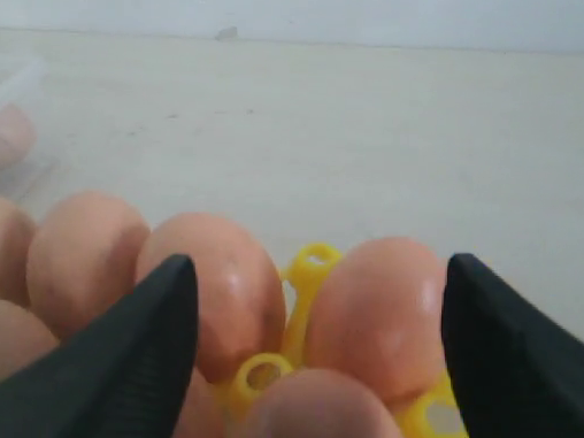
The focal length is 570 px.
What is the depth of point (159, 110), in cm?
37.8
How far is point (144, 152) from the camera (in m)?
0.337
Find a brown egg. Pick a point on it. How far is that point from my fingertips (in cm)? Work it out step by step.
Where the fingertips would meet: pixel (322, 293), depth ~ 12.0 cm
Brown egg: pixel (240, 291), depth ~ 16.6 cm
Ahead = object depth - fingertip depth = 16.6 - 12.0 = 4.6 cm
Right of the fingertips ~ -2.4 cm
Down from the fingertips ~ 1.1 cm
Distance = sqrt(ahead**2 + right**2 + down**2) = sqrt(4.6**2 + (-2.4)**2 + 1.1**2) = 5.3 cm
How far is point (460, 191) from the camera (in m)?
0.281
